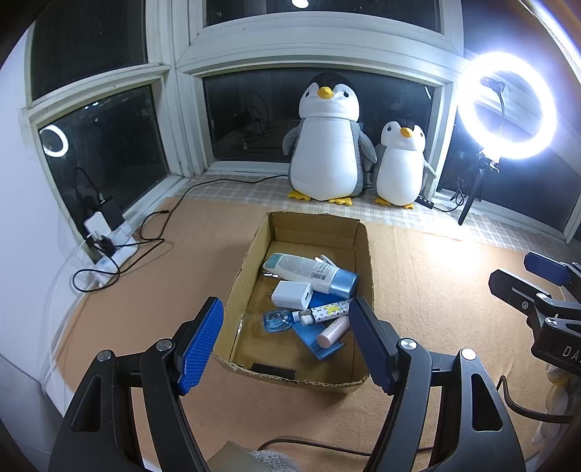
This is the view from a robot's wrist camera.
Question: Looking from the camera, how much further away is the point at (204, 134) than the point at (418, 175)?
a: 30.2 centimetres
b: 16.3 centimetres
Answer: b

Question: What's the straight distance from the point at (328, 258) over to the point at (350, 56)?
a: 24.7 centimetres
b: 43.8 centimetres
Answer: b

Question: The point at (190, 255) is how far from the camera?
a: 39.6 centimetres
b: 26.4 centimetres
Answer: a

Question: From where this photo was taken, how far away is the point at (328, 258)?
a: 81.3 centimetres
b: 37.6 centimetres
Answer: b

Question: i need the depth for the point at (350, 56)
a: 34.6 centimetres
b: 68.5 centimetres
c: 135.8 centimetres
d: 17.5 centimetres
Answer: a

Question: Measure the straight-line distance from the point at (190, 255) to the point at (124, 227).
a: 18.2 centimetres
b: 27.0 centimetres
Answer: a

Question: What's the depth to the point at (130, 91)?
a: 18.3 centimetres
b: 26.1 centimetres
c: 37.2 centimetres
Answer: c

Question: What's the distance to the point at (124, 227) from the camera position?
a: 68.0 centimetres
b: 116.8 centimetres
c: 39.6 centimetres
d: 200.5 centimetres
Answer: c

